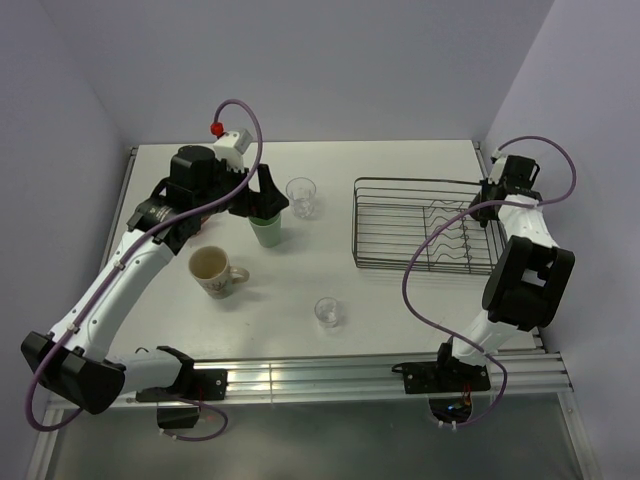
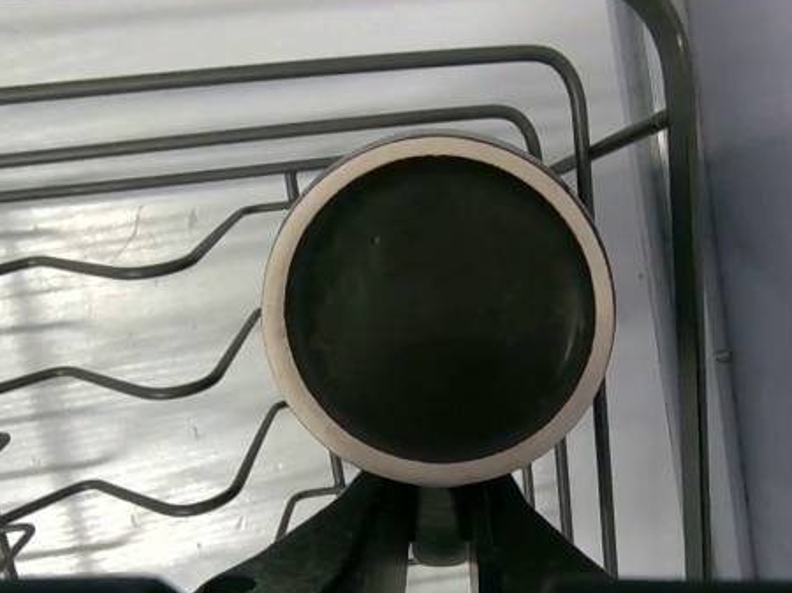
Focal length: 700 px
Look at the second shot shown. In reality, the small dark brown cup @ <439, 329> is 49 millimeters wide.
